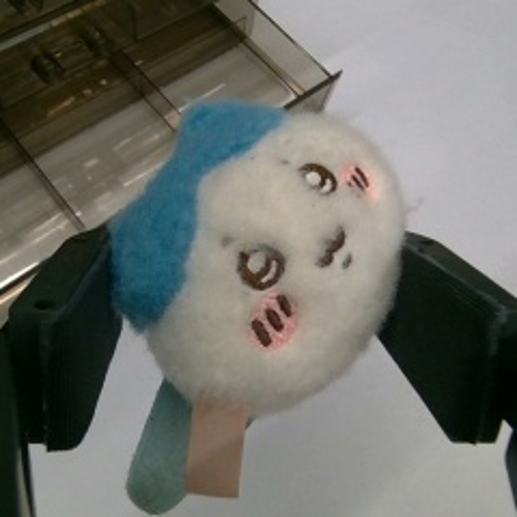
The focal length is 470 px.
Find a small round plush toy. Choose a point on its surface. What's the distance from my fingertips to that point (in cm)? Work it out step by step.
Where the fingertips would meet: at (259, 267), depth ≈ 11.2 cm
Small round plush toy: at (259, 231), depth ≈ 7.1 cm
Ahead = object depth - fingertip depth = 7.1 - 11.2 = -4.1 cm
Right of the fingertips ≈ -0.3 cm
Down from the fingertips ≈ -0.6 cm
Distance = √(ahead² + right² + down²) = √((-4.1)² + (-0.3)² + (-0.6)²) = 4.2 cm
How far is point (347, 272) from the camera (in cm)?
7.4
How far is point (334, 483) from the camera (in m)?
0.187
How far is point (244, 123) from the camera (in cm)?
8.5
